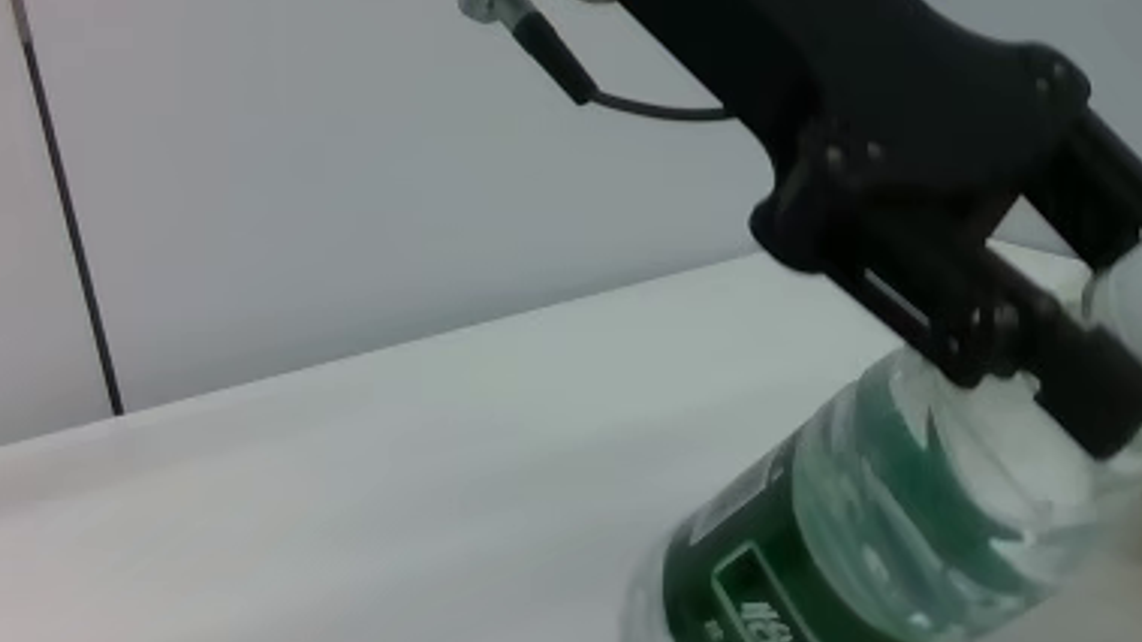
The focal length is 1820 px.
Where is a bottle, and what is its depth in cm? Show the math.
Pixel: (923, 513)
Edge pixels: (862, 378), (1017, 615)
Apparent span = √((1017 − 862)² + (615 − 378)²) = 283 px
Actual span ≈ 5.6 cm
Depth = focal length × actual span ÷ apparent span = 1820 × 5.6 ÷ 283 = 36.0 cm
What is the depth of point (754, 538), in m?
0.38
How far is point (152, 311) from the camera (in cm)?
83.7
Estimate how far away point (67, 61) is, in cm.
80.7
